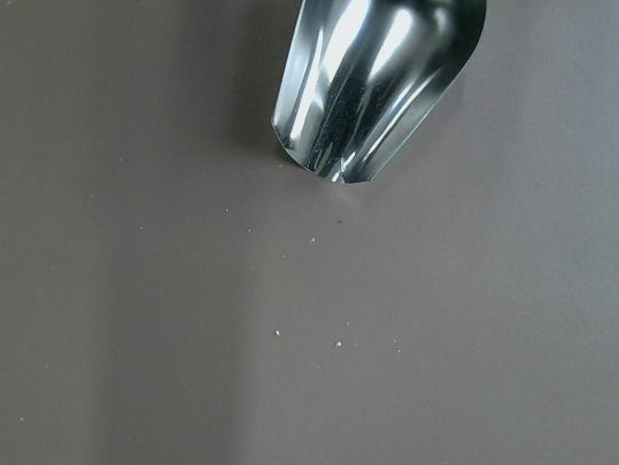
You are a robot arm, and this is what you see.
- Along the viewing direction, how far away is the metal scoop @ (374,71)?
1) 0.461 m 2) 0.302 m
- 2
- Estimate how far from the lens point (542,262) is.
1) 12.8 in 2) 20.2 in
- 1
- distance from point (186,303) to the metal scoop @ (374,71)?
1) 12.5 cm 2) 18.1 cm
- 2
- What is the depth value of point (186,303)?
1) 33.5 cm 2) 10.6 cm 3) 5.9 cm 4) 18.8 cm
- 1
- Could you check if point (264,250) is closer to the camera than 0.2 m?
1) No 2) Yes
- 1
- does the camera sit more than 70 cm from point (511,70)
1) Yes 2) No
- 2
